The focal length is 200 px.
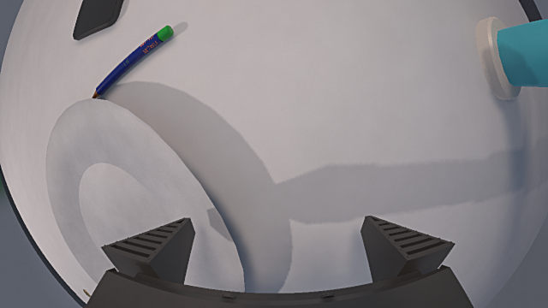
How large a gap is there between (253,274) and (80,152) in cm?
19.5

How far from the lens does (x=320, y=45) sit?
4.23 inches

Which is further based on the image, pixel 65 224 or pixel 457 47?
pixel 65 224

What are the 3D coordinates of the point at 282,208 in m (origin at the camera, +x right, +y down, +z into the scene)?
(0.006, 0.037, 0.130)

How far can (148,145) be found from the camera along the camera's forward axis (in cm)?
10.4

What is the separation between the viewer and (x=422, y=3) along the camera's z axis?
0.093 meters

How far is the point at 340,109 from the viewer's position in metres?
0.115

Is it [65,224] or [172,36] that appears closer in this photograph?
[172,36]

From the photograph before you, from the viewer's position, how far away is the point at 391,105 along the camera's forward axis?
0.113 metres

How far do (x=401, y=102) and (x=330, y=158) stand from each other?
0.212 feet

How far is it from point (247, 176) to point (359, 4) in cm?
14.3

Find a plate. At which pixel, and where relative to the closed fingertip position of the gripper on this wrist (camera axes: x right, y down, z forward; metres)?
[129,192], offset (-0.121, -0.010, 0.026)

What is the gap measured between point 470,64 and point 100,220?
0.389m

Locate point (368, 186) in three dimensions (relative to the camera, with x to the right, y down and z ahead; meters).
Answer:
(0.066, 0.023, 0.125)

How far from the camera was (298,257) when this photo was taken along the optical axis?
13.9cm

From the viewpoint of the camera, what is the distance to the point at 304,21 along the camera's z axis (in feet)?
0.343

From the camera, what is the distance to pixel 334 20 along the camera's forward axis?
103mm

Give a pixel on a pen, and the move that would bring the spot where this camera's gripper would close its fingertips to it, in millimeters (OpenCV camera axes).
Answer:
[134, 59], offset (-103, -109, 1)
